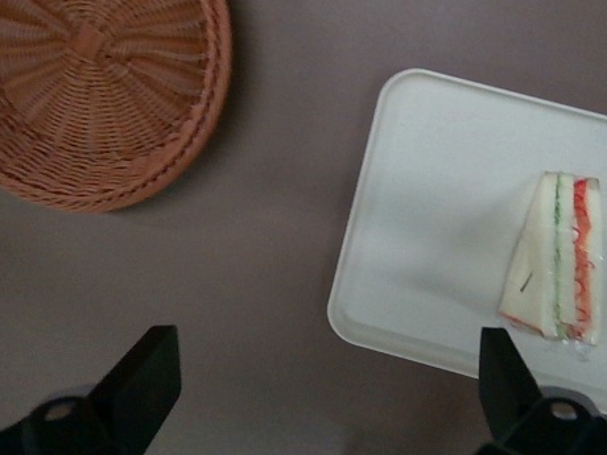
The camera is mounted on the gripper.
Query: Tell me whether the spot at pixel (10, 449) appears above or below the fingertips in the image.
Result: Below
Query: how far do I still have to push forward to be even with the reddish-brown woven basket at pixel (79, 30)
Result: 32.3 cm
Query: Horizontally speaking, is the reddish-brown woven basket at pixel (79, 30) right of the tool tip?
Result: No
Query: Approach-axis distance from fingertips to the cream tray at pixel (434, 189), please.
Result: 30.0 cm
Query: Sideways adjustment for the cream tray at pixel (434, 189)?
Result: Right: 7.1 cm
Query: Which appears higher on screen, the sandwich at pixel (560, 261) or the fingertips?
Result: The sandwich at pixel (560, 261)
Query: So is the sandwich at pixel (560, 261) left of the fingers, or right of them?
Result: Right
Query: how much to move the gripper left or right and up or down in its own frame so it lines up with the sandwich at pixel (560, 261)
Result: Right: 17.7 cm / down: 7.4 cm
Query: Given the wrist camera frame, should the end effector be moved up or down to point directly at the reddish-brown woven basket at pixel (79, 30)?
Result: Up
